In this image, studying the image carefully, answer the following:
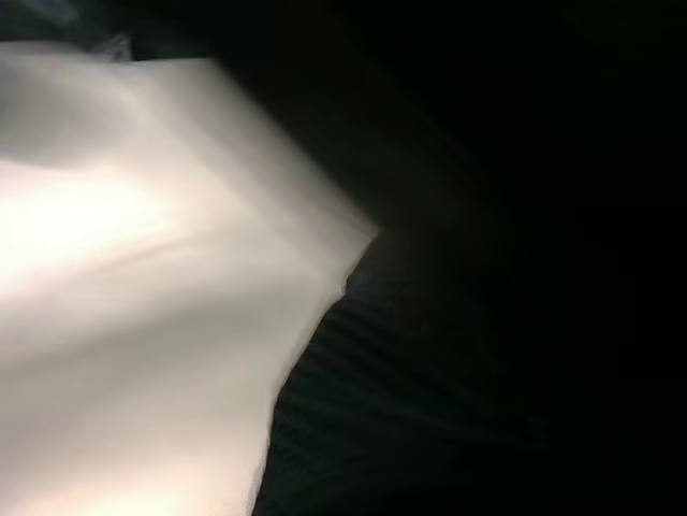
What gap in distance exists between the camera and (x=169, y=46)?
11.9 centimetres

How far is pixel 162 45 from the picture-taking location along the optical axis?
11.9cm

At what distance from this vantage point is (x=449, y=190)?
0.096 meters

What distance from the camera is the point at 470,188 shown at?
0.094 meters

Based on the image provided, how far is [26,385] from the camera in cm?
9.4

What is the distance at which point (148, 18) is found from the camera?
4.60 inches
